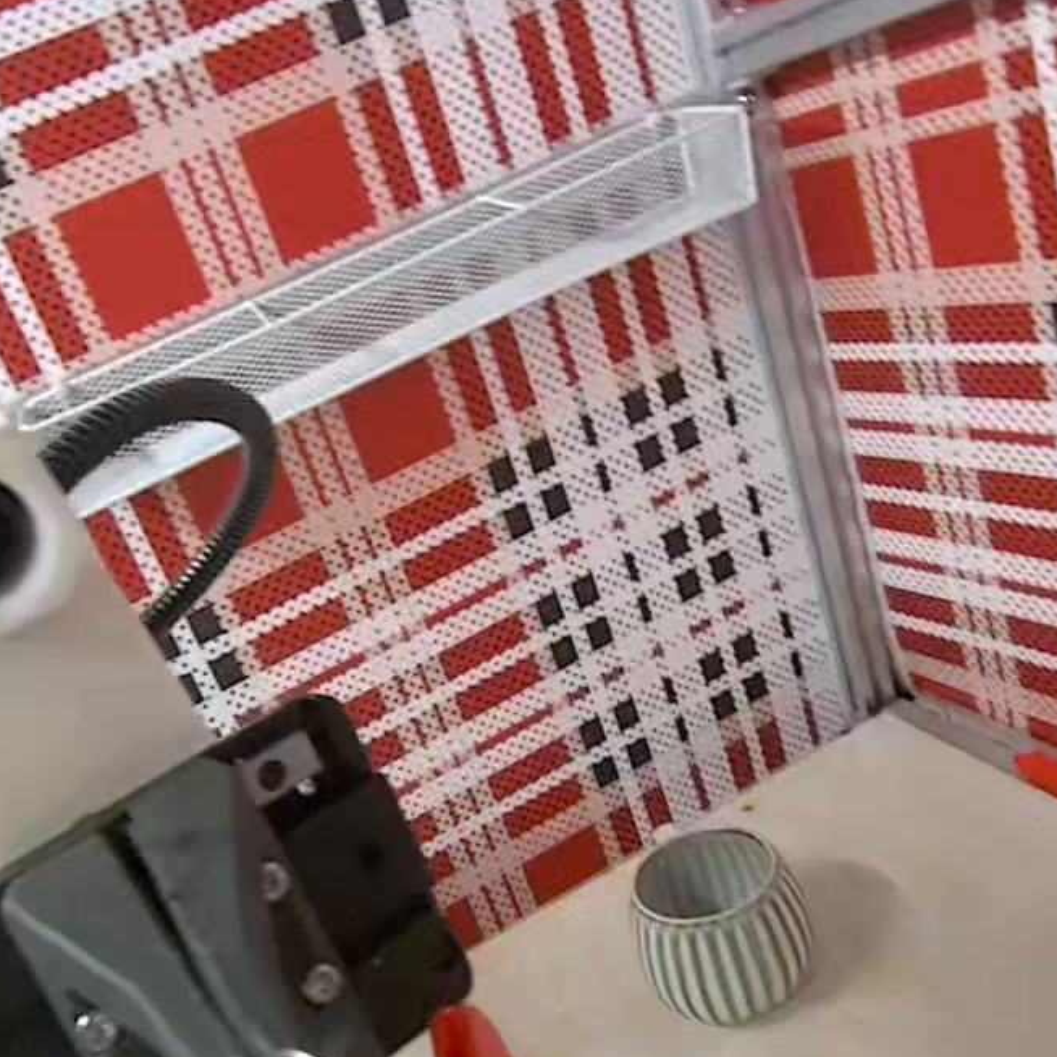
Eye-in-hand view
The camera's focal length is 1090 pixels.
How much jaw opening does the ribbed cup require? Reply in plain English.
It's about 9.3 centimetres across.
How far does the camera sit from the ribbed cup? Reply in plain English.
The depth is 58.8 centimetres.
